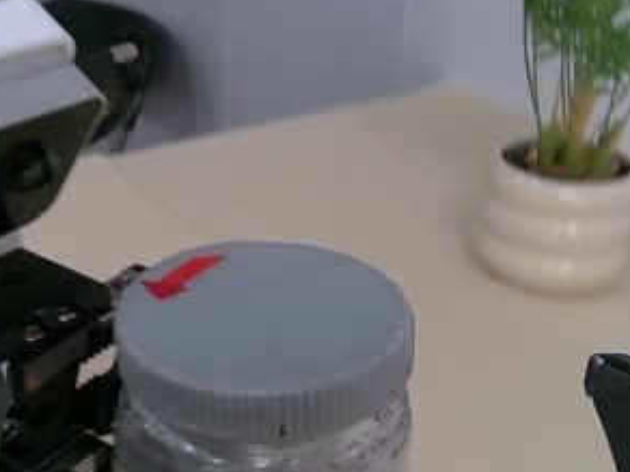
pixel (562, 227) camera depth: 53.8 cm
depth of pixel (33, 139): 15.5 cm
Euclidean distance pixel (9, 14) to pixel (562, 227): 43.4 cm
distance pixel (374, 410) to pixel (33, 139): 7.9 cm
